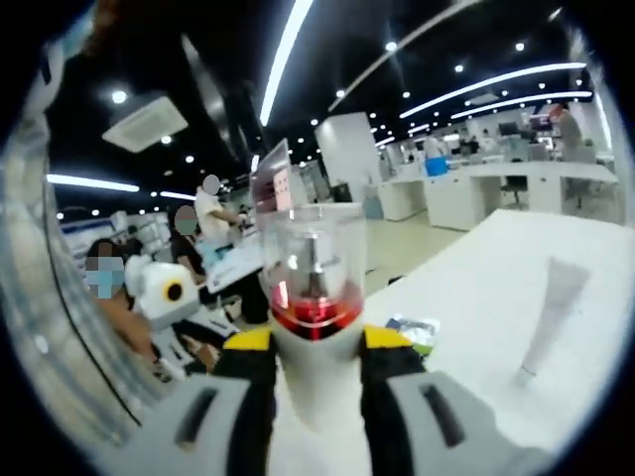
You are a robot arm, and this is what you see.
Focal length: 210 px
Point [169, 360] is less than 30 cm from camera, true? yes
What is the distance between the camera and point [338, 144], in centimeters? 416.6 cm
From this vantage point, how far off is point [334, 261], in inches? 3.2 in
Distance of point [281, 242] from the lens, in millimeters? 81 mm
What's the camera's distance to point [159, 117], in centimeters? 157.4 cm
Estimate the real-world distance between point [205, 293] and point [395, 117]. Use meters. 5.966 m
